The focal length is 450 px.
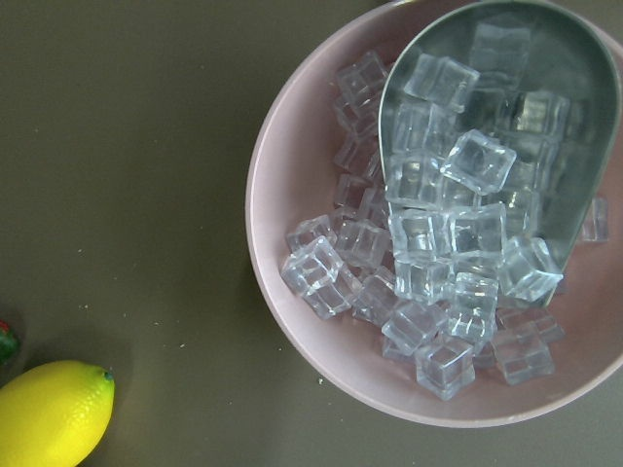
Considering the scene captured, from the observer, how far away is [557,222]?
210mm

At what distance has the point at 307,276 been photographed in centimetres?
23.9

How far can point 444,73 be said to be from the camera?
208 millimetres

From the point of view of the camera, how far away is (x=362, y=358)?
247 mm

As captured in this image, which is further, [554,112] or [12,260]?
[12,260]

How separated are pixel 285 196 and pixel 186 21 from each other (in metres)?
0.15

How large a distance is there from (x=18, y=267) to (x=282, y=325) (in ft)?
0.74

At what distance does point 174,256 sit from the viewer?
1.030 feet

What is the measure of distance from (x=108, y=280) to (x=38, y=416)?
0.09 meters

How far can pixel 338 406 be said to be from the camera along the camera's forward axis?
1.025 feet

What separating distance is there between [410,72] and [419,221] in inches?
2.75

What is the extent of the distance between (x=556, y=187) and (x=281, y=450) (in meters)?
0.24

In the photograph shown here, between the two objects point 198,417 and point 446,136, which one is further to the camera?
point 198,417

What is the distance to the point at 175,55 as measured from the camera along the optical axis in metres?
0.31

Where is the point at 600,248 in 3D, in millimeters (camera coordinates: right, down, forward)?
(157, 9, 245)

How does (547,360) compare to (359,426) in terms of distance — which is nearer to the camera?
(547,360)

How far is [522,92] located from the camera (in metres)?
0.21

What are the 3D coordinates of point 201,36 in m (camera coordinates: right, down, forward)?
(-0.076, -0.134, 0.307)

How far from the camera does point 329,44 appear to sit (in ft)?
0.67

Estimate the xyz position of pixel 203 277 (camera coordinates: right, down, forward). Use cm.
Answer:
(-7.6, 3.2, 31.3)

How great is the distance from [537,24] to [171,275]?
10.23 inches
